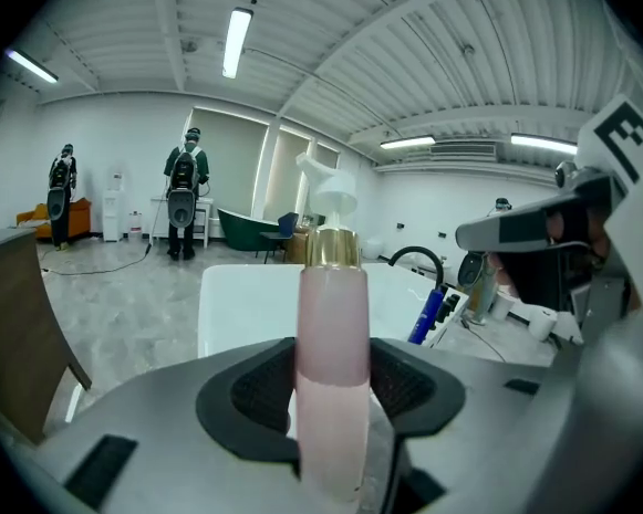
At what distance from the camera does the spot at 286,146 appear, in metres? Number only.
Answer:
3.40
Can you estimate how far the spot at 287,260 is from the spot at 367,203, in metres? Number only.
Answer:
3.38
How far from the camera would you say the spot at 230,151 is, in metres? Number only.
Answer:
2.90
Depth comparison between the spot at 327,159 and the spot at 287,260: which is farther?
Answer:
spot at 327,159
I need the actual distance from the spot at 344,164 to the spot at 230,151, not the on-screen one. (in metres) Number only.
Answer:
2.83
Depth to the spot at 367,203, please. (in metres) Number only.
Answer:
4.97
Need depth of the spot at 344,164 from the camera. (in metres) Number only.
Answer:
4.18
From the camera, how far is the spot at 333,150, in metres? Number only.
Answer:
3.99
